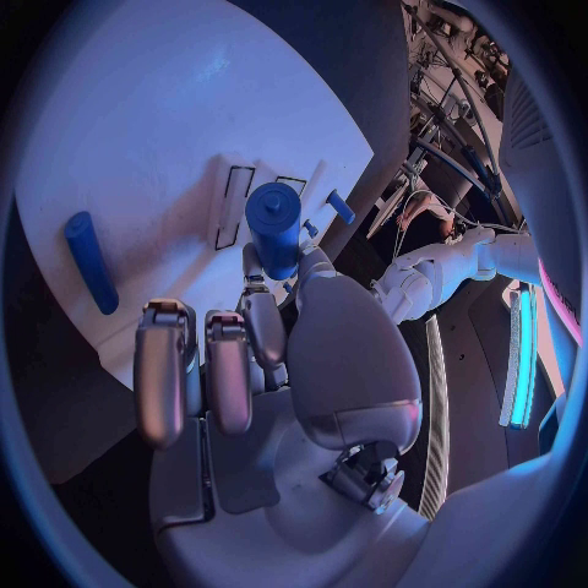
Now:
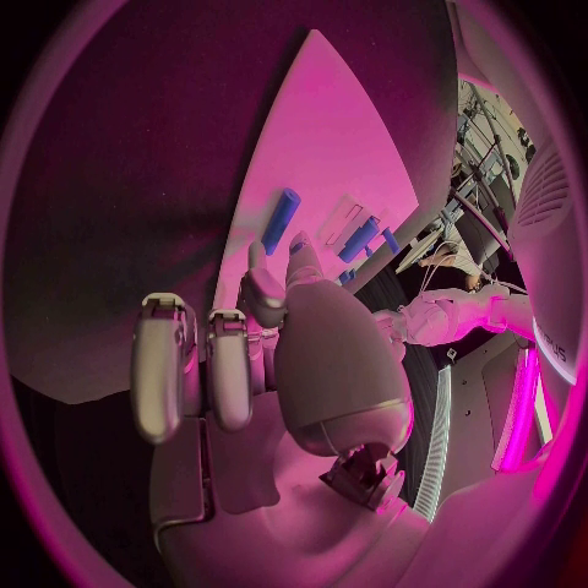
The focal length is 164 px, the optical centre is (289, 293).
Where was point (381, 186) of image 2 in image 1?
[294, 131]
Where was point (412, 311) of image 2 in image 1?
[386, 286]
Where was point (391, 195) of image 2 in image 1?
[322, 143]
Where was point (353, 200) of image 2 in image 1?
[230, 167]
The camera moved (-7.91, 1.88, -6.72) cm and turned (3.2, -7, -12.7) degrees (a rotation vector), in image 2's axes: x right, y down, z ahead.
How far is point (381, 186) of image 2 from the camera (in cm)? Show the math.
Same point in image 1: (294, 131)
Lens distortion: too large to triangulate
Depth ≈ 17.4 cm
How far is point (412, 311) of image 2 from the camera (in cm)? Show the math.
Same point in image 1: (386, 286)
Lens distortion: too large to triangulate
Depth ≈ 35.6 cm
